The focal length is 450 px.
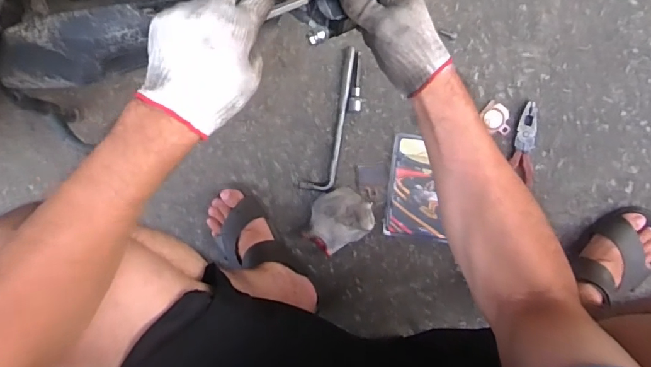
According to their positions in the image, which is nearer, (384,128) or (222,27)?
(222,27)

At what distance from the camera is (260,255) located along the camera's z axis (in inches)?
28.71

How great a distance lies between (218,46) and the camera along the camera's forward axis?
0.34 metres

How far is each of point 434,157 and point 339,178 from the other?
32.3cm

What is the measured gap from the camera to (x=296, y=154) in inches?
29.76

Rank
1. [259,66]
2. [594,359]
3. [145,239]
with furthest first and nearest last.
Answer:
1. [145,239]
2. [259,66]
3. [594,359]

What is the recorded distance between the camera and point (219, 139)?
0.76 m

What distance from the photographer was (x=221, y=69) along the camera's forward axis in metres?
0.35

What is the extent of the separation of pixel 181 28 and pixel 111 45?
0.13m

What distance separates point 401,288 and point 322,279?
0.14 meters

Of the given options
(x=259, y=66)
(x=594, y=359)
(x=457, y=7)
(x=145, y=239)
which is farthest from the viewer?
(x=457, y=7)

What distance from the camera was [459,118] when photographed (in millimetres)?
411

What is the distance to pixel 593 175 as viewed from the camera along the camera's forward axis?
718 mm

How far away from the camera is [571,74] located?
0.70 m

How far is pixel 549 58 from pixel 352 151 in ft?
1.12

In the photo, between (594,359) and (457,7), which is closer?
(594,359)

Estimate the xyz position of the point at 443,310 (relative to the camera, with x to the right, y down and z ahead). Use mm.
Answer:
(197, 212, 749)

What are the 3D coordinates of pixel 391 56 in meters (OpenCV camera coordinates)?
(0.061, -0.117, 0.413)

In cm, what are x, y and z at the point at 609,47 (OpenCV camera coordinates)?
(44.1, -21.1, 69.8)

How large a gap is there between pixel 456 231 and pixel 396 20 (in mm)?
202

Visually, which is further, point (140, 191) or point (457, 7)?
point (457, 7)

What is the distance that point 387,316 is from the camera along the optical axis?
76.6 cm

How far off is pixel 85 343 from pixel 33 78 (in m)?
0.28
